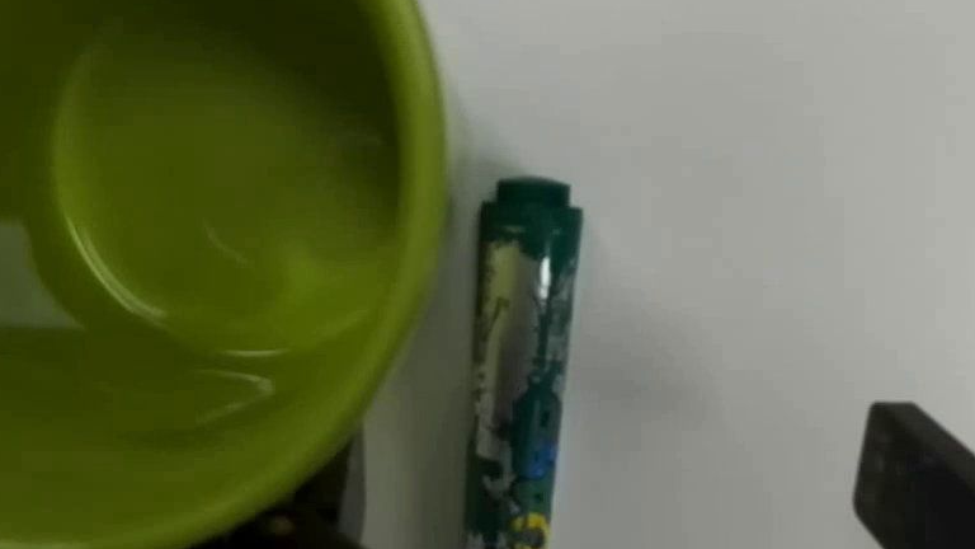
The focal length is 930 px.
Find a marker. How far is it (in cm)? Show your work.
Pixel: (521, 395)
Edges: (473, 399), (561, 407)
Size in pixels = sqrt((561 - 473)^2 + (407 - 399)^2) = 88 px
Physical size ≈ 1.7 cm
Depth = focal length * physical size / size in pixels = 930 * 1.7 / 88 = 18.0 cm
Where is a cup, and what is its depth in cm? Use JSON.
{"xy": [235, 179], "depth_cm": 18.3}
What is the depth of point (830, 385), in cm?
19.0
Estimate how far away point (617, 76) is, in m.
0.183
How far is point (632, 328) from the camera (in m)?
0.190
